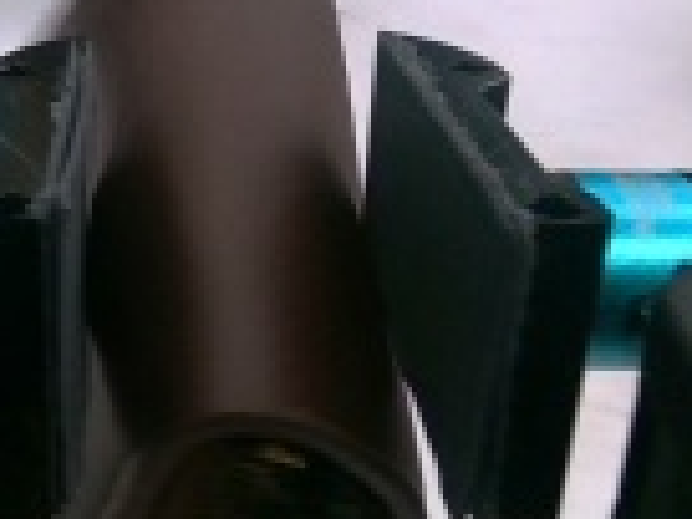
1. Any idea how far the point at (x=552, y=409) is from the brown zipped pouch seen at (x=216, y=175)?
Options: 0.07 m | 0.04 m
0.04 m
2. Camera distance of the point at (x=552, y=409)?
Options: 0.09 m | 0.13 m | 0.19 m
0.09 m
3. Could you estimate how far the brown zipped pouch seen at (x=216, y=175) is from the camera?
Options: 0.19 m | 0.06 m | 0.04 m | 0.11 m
0.11 m
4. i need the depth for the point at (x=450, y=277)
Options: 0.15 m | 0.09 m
0.09 m
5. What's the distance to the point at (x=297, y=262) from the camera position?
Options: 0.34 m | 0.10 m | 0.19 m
0.10 m
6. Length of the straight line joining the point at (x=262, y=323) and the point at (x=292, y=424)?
0.01 m
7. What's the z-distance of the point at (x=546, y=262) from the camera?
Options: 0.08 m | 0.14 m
0.08 m
